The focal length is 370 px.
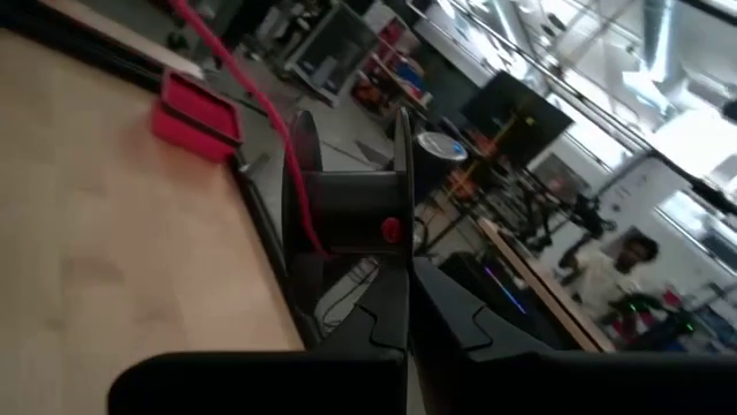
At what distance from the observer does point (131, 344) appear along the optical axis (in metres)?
0.279

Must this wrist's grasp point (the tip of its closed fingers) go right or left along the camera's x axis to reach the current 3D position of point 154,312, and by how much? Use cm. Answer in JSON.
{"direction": "left", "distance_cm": 19.3}

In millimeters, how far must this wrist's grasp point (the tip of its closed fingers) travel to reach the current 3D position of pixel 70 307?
283

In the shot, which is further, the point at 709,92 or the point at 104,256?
the point at 709,92

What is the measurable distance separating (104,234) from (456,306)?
360 millimetres

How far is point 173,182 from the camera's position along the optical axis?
440 millimetres

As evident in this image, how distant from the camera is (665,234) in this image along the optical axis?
3.315 meters

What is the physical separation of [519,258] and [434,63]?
3587 mm

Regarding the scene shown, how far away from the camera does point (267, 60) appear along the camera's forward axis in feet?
11.968

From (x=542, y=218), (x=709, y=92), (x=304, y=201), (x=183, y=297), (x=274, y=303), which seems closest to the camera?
(x=304, y=201)

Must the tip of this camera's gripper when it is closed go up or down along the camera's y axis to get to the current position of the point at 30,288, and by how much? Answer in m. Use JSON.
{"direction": "down", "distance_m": 0.037}

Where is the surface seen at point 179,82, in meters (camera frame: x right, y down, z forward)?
(-0.278, -0.182, 0.533)

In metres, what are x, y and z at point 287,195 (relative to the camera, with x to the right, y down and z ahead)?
(-0.027, -0.004, 0.119)

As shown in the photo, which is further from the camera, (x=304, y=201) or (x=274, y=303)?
(x=274, y=303)

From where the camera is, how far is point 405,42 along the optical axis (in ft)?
16.433

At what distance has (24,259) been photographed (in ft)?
0.875

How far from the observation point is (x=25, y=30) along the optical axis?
16.91 inches

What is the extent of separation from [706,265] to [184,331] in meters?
4.190

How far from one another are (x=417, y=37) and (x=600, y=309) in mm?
4004

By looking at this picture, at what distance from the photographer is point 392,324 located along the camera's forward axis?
0.212 ft

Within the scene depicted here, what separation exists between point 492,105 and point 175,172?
233.2cm

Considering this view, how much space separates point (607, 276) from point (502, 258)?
2.534 ft

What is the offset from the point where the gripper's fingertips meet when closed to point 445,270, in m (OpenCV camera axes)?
(0.373, 0.302, 1.848)

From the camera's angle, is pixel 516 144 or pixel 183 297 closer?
pixel 183 297

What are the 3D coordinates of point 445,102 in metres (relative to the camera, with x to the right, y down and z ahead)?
(0.946, -1.383, 4.812)

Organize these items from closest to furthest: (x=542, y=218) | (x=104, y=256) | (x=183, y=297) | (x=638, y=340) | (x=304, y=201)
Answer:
(x=304, y=201)
(x=104, y=256)
(x=183, y=297)
(x=638, y=340)
(x=542, y=218)

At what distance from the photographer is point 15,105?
35.5cm
